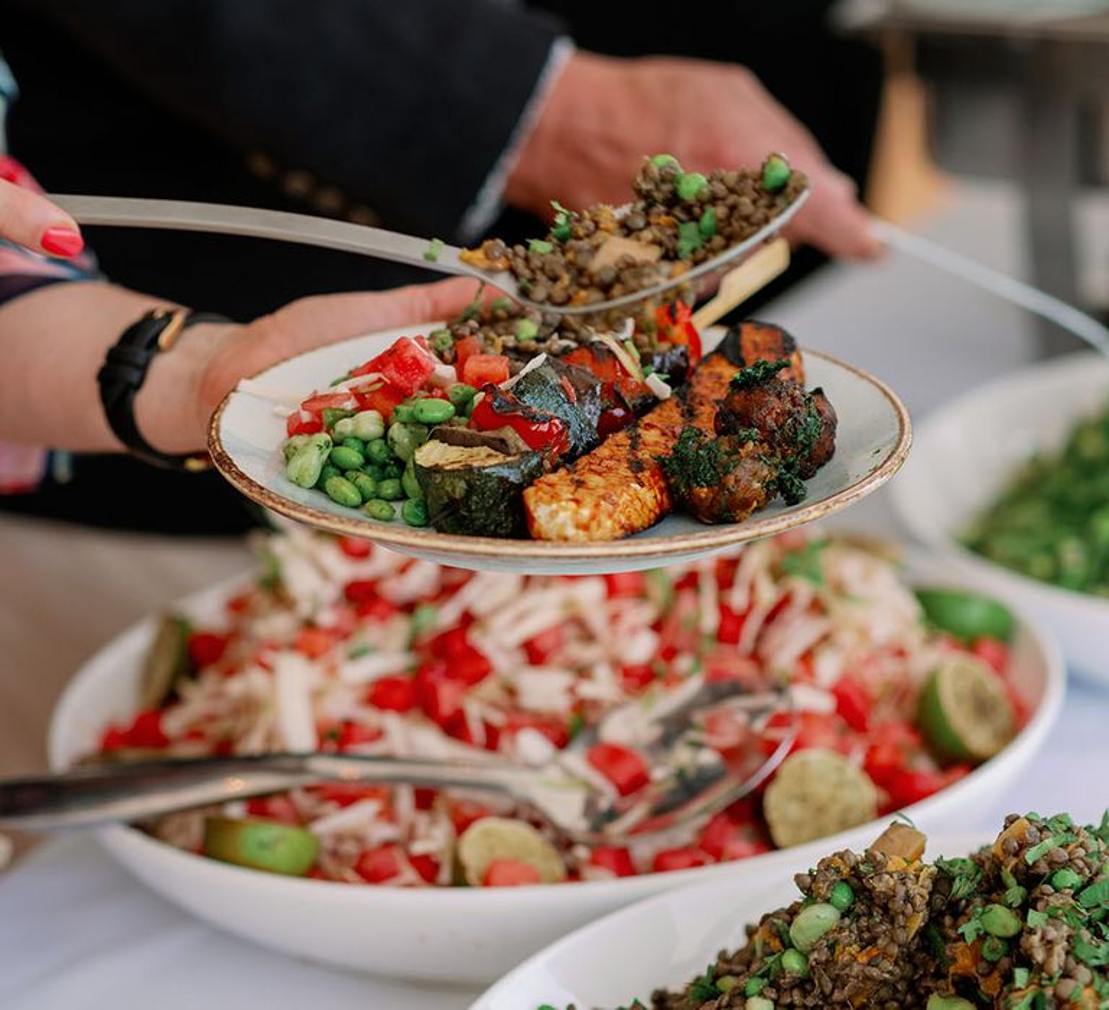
The estimated width of the grilled vegetable at [475, 485] is 3.5 cm.
Measured along its longest side, the white plate with brown rim is about 22.8 cm.
Of the two, the black wristwatch and the grilled vegetable at [475, 485], the one nearest the camera is the grilled vegetable.
